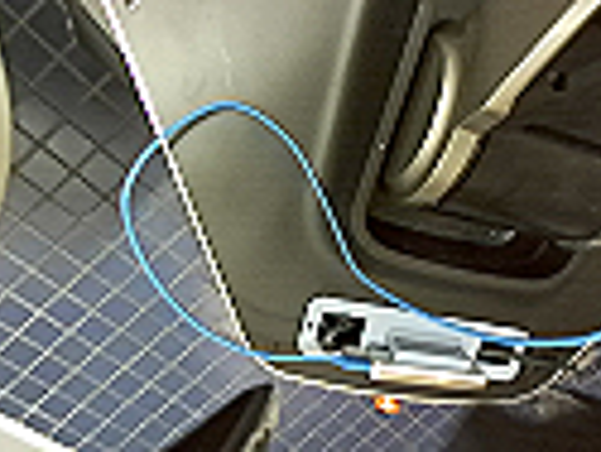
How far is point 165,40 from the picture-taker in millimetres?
293

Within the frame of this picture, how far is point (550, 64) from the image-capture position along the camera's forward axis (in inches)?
7.87

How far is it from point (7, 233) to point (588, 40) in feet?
2.33

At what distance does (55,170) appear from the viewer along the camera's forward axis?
617mm

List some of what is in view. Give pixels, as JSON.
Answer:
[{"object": "blue cable", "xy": [170, 137]}]

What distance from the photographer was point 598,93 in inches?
7.52

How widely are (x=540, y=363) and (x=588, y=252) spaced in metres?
0.12

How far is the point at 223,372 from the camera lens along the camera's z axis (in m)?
0.75

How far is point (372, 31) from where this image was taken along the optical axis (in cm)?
30.8

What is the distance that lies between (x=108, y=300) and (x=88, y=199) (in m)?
0.16

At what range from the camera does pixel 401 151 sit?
28.8cm

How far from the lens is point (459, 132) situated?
242 millimetres

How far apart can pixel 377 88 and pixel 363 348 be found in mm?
211

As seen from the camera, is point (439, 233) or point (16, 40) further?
point (16, 40)

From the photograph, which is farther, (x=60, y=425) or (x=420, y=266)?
(x=60, y=425)

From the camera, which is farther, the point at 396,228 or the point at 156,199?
the point at 156,199

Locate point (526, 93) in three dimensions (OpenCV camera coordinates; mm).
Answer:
(114, -67, 209)

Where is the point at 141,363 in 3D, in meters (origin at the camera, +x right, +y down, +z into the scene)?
(-0.261, 0.227, 0.725)
